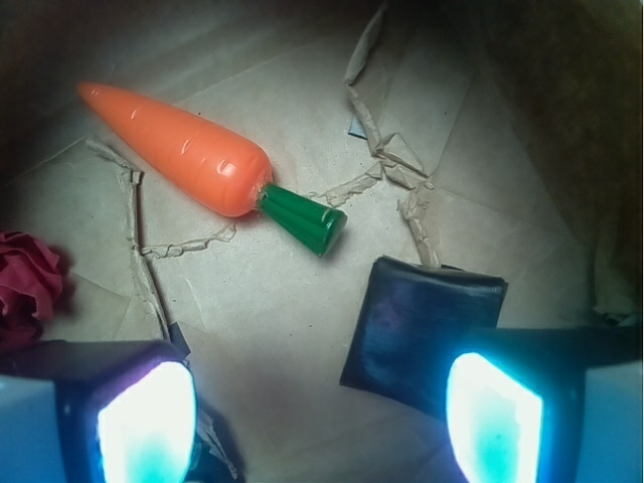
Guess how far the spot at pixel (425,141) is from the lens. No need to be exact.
13cm
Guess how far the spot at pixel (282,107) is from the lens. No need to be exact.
14cm
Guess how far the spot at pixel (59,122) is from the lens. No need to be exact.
14cm
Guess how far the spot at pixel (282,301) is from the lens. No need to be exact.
13cm
